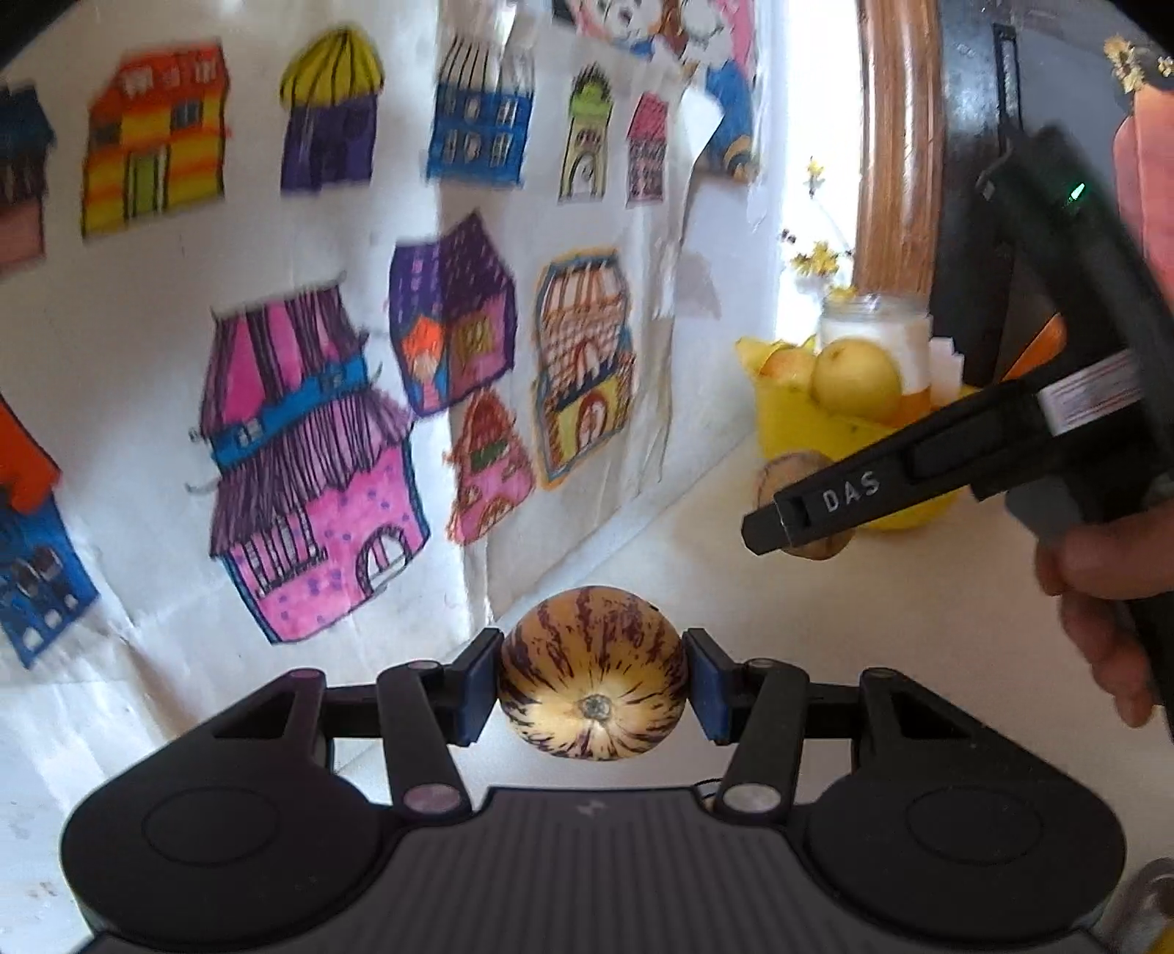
* **width of the striped fruit at (x=593, y=680):** 0.045 m
* **the yellow bowl at (x=792, y=422) distance from lens:** 0.335 m
